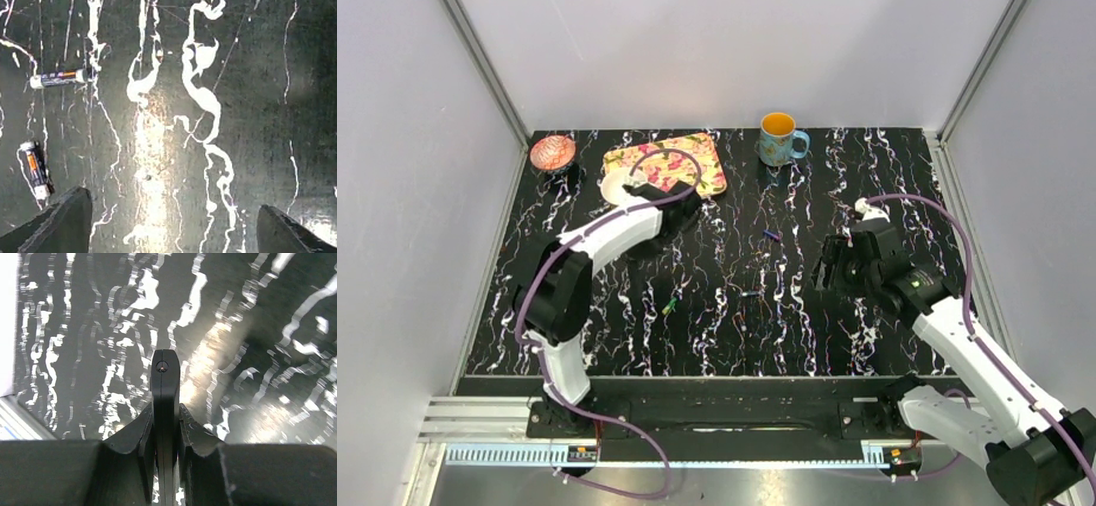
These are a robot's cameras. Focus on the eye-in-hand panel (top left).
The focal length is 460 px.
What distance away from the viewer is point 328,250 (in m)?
0.100

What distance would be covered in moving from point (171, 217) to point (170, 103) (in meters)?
0.078

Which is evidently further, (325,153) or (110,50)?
(110,50)

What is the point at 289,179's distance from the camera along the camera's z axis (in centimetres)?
28.2

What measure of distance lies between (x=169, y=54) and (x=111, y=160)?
3.33 inches

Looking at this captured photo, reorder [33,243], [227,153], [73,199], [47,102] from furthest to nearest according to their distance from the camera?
[47,102], [227,153], [73,199], [33,243]

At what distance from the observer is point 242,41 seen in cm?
28.4

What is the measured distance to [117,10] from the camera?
309 mm

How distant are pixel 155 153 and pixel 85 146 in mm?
54

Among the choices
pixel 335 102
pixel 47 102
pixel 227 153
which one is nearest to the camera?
pixel 335 102

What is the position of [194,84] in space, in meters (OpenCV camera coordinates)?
(0.017, -0.027, 0.297)

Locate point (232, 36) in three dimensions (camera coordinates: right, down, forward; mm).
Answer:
(40, -55, 286)

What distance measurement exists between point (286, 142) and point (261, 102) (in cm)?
2.9

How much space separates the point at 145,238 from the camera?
320mm

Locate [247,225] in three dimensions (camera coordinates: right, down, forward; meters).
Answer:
(0.052, 0.065, 0.295)

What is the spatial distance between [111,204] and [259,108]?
0.126m

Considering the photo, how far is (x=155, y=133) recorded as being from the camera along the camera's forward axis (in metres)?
0.309

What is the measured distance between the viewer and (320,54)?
0.885ft

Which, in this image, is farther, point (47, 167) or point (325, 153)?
point (47, 167)

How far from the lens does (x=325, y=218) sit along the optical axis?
278 millimetres

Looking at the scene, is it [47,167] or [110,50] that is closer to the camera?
[110,50]

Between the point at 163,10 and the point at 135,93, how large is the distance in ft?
0.186

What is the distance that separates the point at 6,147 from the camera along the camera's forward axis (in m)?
0.351
